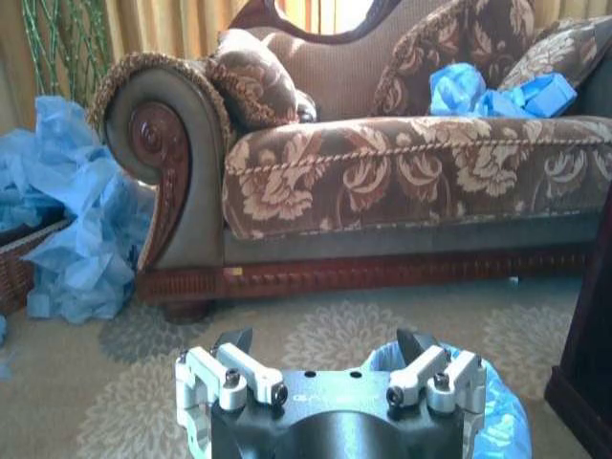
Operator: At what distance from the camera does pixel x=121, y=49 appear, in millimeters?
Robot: About 1854 millimeters from the camera.
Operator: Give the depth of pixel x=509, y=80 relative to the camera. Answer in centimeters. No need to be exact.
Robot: Roughly 128 centimeters from the viewpoint.
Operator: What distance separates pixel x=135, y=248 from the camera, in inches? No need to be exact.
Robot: Roughly 47 inches from the viewpoint.
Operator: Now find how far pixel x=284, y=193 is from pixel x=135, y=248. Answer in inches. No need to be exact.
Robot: Around 27 inches.
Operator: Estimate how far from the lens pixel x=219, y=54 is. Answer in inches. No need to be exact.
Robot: Somewhere near 37 inches.
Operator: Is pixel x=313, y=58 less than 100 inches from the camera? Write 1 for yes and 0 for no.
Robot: 1
